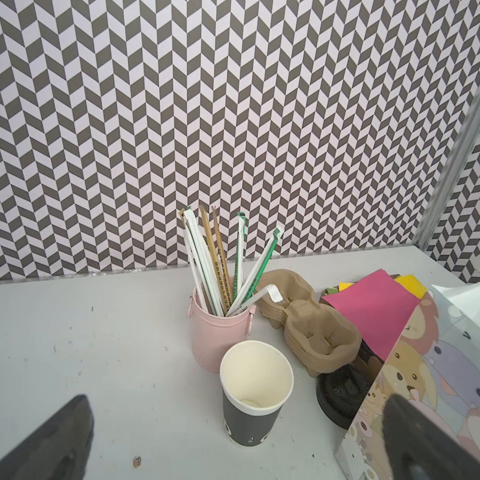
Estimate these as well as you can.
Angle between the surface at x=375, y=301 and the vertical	83°
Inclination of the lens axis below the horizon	30°
